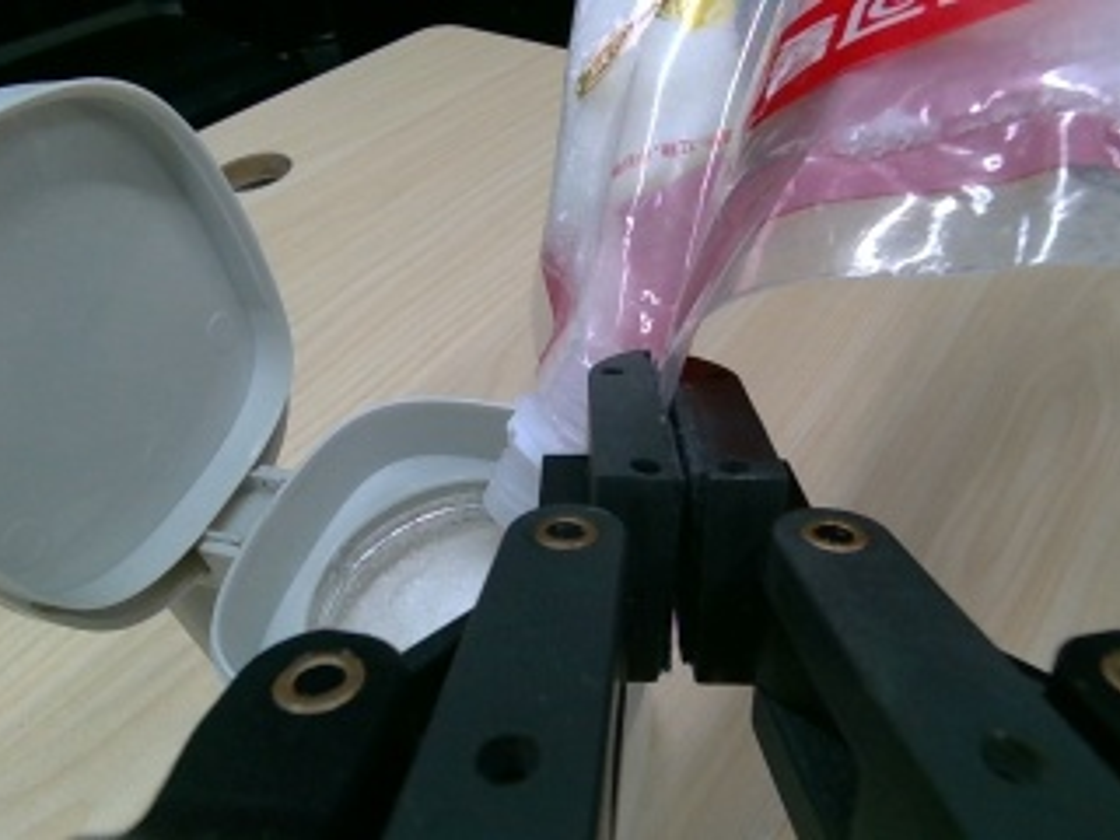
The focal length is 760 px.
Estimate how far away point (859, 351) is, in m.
0.322
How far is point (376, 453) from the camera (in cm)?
16.7
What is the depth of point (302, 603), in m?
0.151
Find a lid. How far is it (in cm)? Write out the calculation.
Location: (82, 355)
Opposite edges: (78, 82), (78, 610)
Span in the image = 610 - 82 = 528 px
True span ≈ 8.2 cm
Depth = focal length · true span / span in the image = 760 · 8.2 / 528 = 11.8 cm
